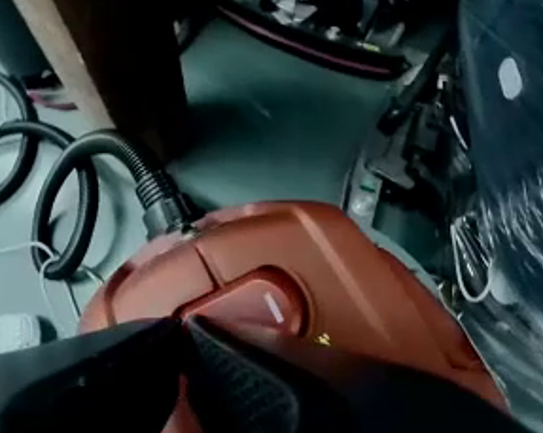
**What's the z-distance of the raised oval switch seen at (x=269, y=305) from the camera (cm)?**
roughly 12.1 centimetres

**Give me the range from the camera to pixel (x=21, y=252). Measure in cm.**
roughly 49.3 centimetres

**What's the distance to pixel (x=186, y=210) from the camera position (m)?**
roughly 0.287 metres

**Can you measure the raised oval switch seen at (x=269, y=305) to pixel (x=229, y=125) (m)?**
roughly 0.621 metres

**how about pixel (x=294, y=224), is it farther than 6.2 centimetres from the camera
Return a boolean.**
true

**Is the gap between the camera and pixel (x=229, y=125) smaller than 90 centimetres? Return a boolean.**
true

